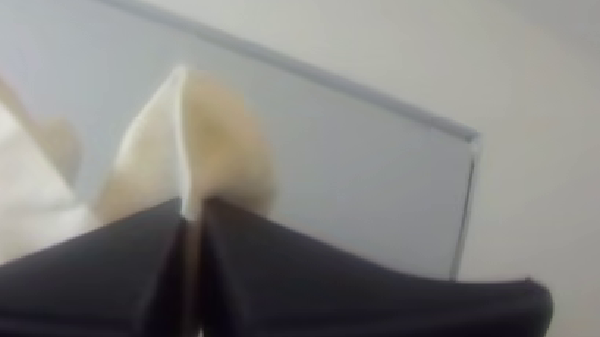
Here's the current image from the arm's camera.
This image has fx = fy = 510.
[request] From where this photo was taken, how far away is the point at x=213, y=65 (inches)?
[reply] 37.0 inches
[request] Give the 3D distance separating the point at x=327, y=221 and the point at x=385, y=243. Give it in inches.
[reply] 4.8 inches
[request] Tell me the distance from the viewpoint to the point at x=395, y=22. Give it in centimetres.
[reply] 108.5 centimetres
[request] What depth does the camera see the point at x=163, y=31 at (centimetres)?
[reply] 92.6 centimetres
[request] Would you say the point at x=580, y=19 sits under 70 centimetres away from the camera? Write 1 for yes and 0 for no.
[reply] 0
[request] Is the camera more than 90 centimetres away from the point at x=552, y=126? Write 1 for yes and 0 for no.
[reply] 1
